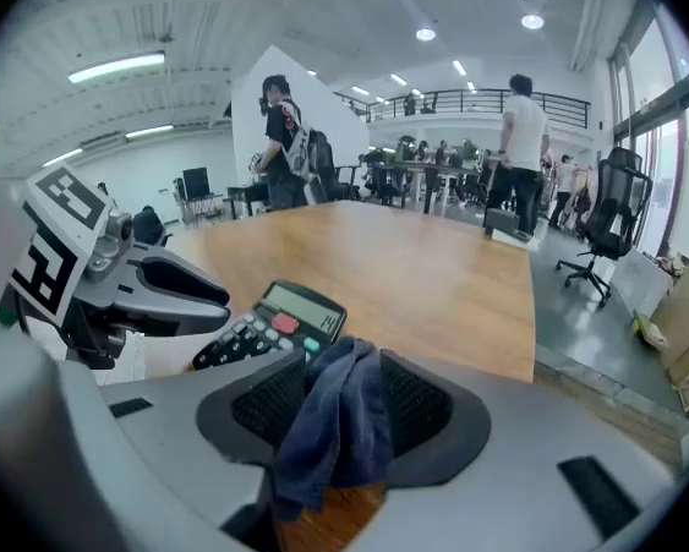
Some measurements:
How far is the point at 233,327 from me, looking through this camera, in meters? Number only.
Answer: 0.183
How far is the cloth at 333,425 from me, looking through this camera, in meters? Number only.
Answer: 0.127
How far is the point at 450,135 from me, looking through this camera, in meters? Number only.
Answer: 4.224
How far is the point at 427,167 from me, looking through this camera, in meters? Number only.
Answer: 1.249
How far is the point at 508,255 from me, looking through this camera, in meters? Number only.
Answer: 0.423
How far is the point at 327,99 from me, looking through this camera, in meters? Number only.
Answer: 3.018
